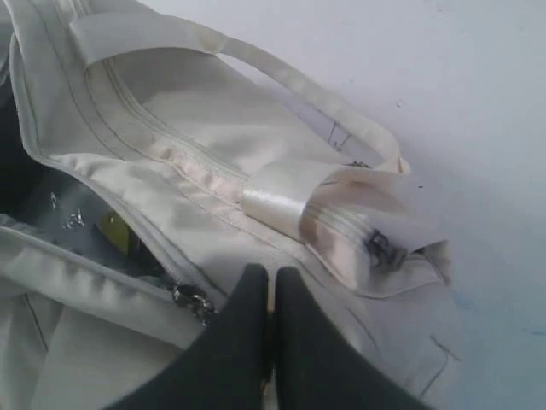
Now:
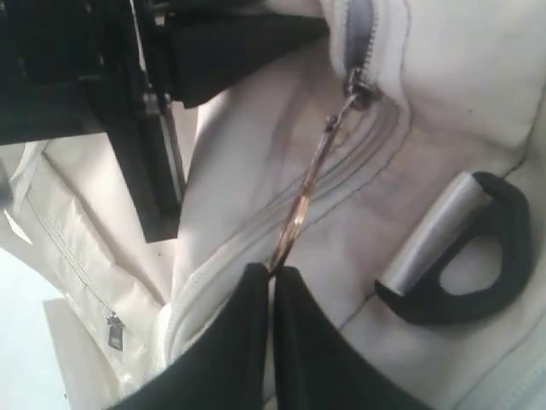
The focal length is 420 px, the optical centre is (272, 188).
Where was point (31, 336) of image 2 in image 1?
out of view
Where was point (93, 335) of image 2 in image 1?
out of view
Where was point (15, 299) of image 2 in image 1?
out of view
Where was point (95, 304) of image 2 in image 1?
out of view
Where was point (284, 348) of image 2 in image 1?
on the gripper
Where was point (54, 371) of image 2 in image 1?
out of view
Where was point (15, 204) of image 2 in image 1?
out of view
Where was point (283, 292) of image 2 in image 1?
on the gripper
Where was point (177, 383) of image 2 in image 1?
on the gripper
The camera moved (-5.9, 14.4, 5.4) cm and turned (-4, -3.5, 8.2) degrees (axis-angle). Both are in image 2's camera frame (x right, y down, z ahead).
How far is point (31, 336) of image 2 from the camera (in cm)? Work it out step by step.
Same point in image 1: out of view, so can't triangulate
Estimated depth ~ 41.1 cm
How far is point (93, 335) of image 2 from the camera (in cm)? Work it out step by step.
Same point in image 1: out of view, so can't triangulate
Estimated depth ~ 34.1 cm
